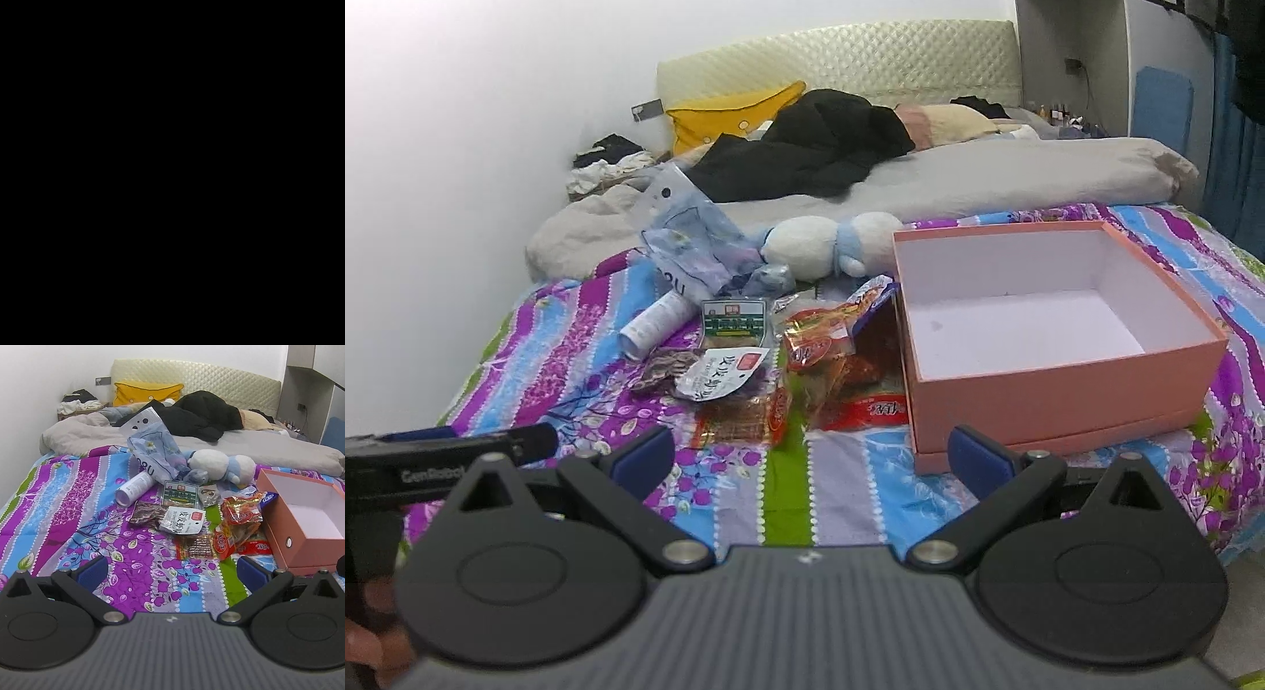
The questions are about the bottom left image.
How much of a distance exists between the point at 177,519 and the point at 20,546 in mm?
411

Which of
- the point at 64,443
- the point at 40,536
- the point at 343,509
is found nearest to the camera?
the point at 40,536

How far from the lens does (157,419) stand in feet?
2.014

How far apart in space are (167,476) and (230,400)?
174.6 centimetres

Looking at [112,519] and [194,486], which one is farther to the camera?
[194,486]

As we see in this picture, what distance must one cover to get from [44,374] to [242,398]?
192.7cm

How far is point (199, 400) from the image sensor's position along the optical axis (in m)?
0.969

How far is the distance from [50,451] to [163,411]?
0.599m

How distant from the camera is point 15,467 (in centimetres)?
99.6

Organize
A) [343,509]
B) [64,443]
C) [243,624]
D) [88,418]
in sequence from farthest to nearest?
[88,418]
[64,443]
[343,509]
[243,624]

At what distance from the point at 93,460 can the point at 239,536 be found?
576 mm

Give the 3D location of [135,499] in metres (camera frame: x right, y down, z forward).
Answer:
(-0.104, -0.051, 0.549)

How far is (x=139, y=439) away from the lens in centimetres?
61.6

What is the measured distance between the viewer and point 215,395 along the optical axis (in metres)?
1.012

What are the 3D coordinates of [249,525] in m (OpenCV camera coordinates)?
(0.173, 0.019, 0.425)

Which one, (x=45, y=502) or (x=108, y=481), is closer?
(x=45, y=502)

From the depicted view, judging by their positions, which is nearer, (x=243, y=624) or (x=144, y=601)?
(x=243, y=624)

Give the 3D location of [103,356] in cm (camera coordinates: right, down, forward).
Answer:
(-72.8, -166.8, 147.0)

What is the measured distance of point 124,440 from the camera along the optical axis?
0.782 metres

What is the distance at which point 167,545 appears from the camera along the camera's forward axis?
1.453 feet

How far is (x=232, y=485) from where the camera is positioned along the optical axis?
2.269ft

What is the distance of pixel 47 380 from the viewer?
43.13 inches

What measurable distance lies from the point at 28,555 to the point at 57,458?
49.6 centimetres
